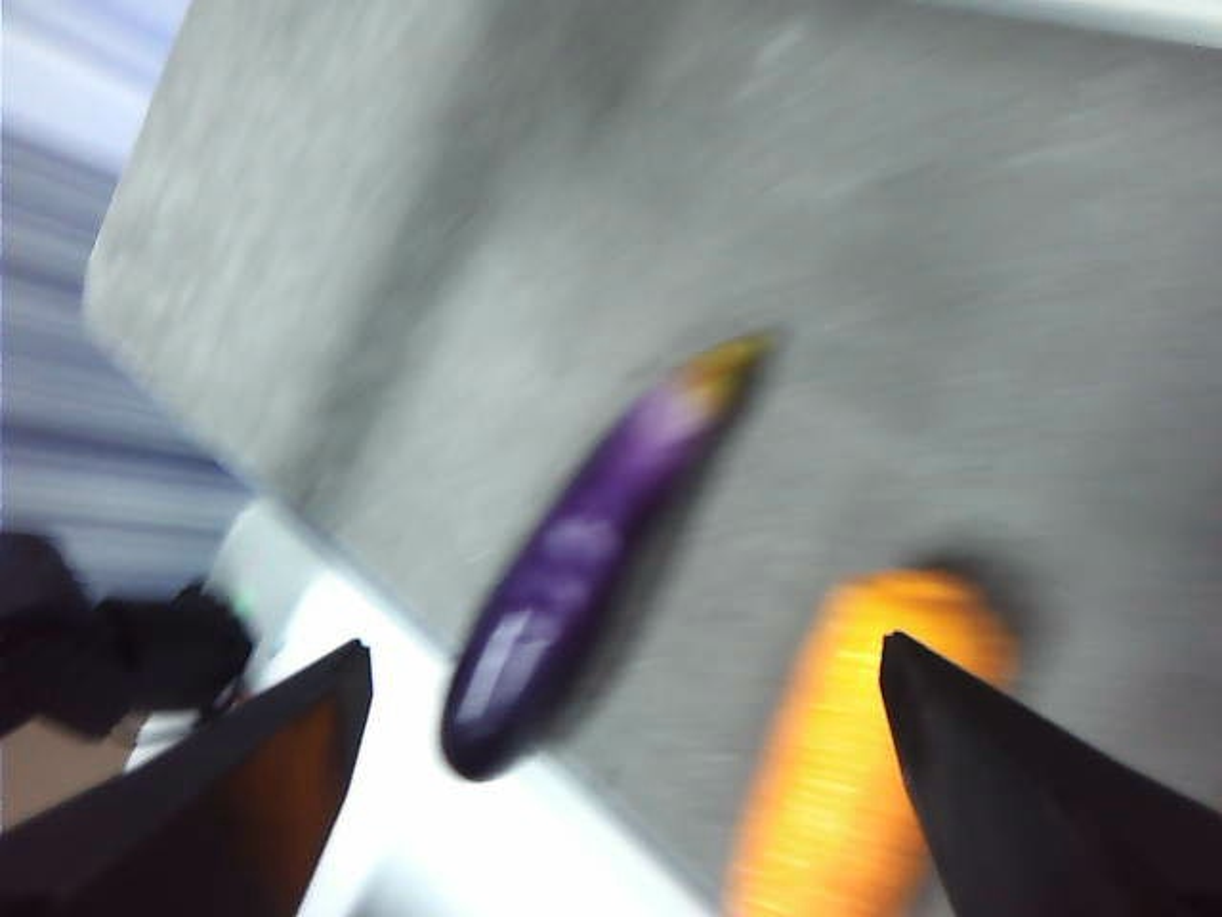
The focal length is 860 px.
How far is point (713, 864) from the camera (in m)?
0.299
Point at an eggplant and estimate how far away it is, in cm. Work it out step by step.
Location: (583, 554)
Opposite edges: (455, 769), (707, 350)
Size in the image = sqrt((707 - 455)**2 + (769 - 350)**2) = 489 px
Real size ~ 18.1 cm
Distance = focal length * real size / size in the image = 860 * 18.1 / 489 = 31.8 cm
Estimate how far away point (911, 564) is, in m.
0.276
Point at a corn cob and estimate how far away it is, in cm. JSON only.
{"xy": [860, 747], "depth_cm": 23.4}
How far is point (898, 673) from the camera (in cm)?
11.4
